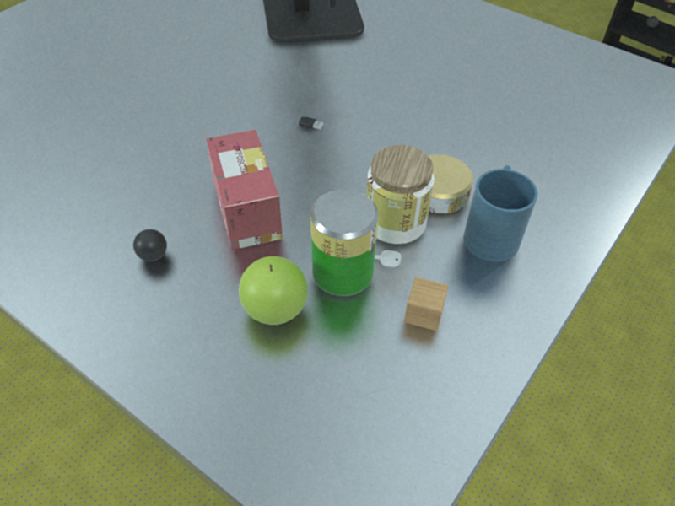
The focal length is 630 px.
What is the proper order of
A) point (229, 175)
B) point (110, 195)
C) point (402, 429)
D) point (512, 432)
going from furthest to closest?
point (512, 432) → point (110, 195) → point (229, 175) → point (402, 429)

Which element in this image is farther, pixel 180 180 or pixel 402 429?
pixel 180 180

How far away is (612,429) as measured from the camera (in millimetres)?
1477

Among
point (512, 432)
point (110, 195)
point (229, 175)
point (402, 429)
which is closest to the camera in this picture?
point (402, 429)

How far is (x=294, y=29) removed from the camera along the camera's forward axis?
1.10 meters

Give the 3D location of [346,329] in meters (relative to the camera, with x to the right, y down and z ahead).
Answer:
(0.010, 0.087, 0.719)

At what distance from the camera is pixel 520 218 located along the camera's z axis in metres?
0.73

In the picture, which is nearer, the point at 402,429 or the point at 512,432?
the point at 402,429

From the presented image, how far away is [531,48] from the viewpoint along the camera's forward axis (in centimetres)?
109.2

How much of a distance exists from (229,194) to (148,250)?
0.384 feet

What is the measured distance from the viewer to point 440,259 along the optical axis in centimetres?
78.7

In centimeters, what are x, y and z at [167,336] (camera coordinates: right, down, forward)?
(-19.1, 9.4, 71.0)

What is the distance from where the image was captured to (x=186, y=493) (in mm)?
1371

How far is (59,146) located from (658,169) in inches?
33.74

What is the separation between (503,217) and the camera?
725 millimetres

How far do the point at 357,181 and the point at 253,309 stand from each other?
0.28 meters

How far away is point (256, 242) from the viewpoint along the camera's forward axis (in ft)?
2.61

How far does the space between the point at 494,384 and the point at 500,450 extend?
2.785ft

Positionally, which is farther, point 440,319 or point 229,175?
point 229,175

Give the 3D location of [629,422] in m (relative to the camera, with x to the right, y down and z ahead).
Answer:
(0.685, 0.398, 1.490)

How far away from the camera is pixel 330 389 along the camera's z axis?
26.41 inches

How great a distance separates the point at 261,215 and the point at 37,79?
20.54 inches

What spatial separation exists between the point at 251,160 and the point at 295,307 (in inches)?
8.18
